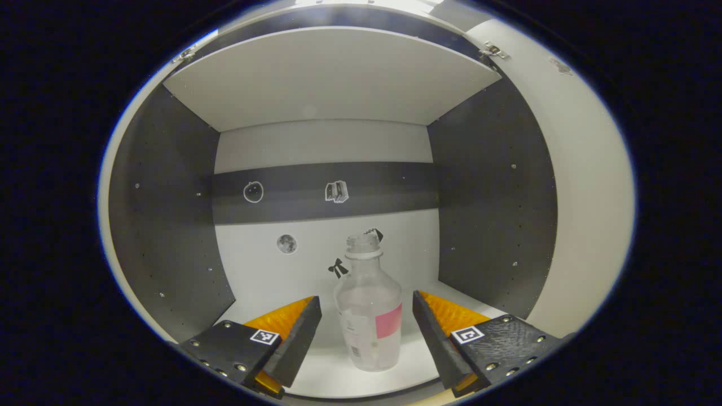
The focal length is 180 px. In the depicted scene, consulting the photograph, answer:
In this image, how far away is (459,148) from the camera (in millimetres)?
306

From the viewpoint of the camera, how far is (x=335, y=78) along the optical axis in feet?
0.679

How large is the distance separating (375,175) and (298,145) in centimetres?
17.5

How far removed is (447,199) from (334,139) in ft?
0.936

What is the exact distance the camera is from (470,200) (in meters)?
0.300

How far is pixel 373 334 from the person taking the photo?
0.401 ft

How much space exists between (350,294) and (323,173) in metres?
0.269

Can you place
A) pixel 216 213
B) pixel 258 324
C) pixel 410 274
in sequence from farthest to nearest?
pixel 410 274
pixel 216 213
pixel 258 324

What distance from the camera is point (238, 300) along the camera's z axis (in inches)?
11.72

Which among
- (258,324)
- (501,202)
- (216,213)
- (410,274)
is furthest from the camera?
(410,274)

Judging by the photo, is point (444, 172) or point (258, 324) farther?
point (444, 172)

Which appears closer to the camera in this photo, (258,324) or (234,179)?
(258,324)

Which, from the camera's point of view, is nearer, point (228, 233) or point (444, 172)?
point (228, 233)

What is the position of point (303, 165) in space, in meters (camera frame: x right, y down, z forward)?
(-0.114, -0.091, 0.335)

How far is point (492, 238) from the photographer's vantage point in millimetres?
248

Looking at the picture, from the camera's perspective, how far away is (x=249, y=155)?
310 millimetres

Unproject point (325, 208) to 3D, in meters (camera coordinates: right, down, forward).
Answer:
(-0.069, 0.006, 0.344)

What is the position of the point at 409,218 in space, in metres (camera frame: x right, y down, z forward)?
(0.105, 0.030, 0.382)

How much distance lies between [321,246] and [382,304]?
23.5 centimetres

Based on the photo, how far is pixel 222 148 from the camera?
0.965 ft

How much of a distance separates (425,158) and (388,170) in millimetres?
104

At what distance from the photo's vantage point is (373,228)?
36.4 cm

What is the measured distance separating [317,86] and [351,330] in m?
0.367
